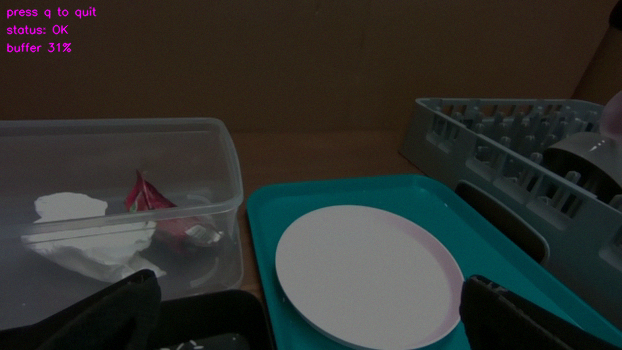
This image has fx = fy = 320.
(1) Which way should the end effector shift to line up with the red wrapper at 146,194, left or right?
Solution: Left
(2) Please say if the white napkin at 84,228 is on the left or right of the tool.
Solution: Left
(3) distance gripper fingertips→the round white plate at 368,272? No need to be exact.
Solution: Roughly 244 mm
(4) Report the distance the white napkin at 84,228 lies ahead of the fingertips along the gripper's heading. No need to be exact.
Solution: Roughly 100 mm
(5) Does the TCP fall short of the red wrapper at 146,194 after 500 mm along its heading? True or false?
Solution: False
